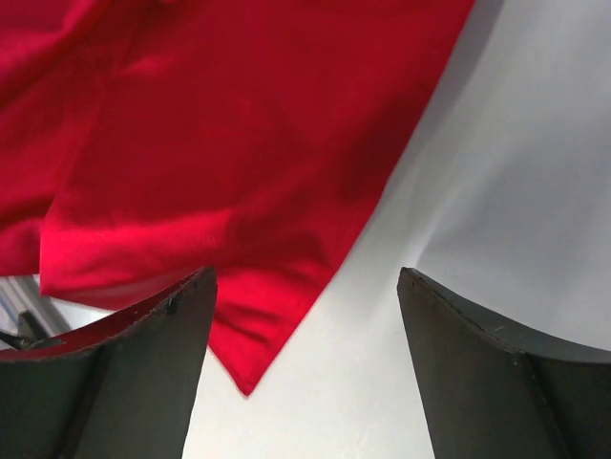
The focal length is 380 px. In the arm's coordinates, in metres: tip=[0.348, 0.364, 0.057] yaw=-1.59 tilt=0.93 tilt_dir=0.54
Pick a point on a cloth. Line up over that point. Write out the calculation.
Cloth: pixel (181, 136)
Spot straight below the gripper: (351, 258)
Gap right in the image ≈ -0.084 m
Gap up in the image ≈ 0.060 m
Image right, in the arm's axes = (cos(yaw), sin(yaw)) = (cos(-1.59), sin(-1.59)) = (-0.019, -1.000)
Image up, in the arm's axes = (-sin(yaw), cos(yaw)) = (1.000, -0.019)
Move = gap right × image right + gap up × image up = -0.084 × (-0.019, -1.000) + 0.060 × (1.000, -0.019) = (0.062, 0.083) m
New position = tip + move = (0.348, 0.364) + (0.062, 0.083) = (0.410, 0.447) m
Distance to move = √(0.062² + 0.083²) = 0.104 m
Lined up before the move (within 0.02 m)? 0.104 ≥ 0.02, so no
